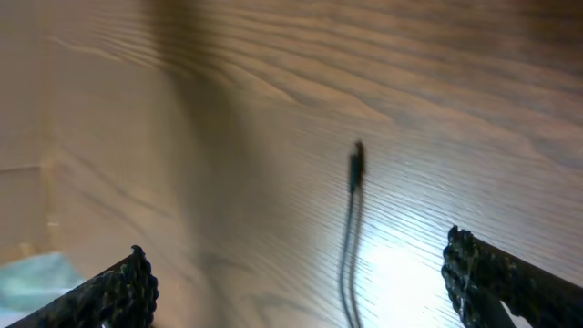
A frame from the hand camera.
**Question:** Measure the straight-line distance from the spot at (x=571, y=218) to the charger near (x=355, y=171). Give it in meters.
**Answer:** 0.128

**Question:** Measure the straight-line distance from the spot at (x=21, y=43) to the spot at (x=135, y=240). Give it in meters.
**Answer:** 0.442

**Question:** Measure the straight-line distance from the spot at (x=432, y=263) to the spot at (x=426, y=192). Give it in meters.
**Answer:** 0.051

